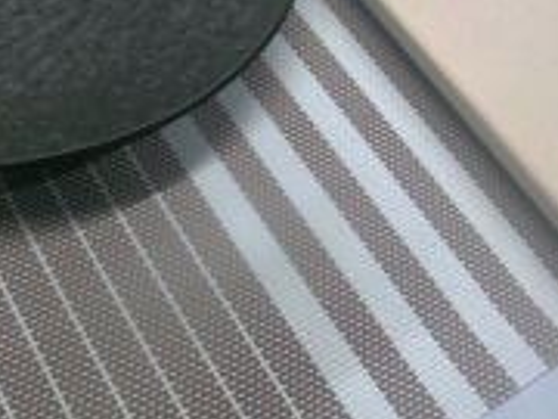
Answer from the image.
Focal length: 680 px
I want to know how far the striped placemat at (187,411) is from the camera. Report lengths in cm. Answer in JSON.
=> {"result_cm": 17.0}
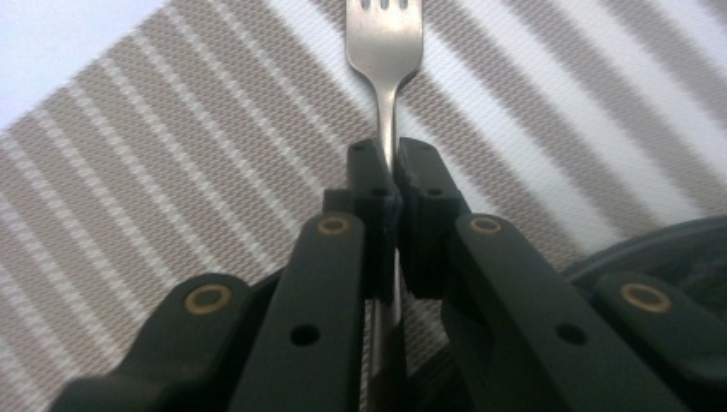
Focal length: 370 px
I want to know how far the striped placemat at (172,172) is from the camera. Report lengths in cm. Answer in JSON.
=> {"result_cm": 11.0}
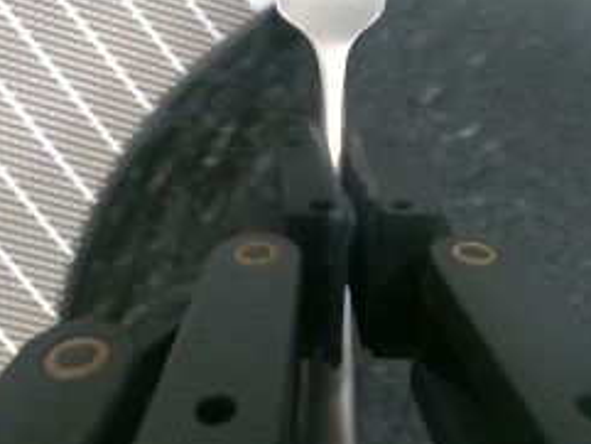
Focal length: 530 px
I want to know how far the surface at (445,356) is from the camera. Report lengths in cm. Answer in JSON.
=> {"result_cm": 7.8}
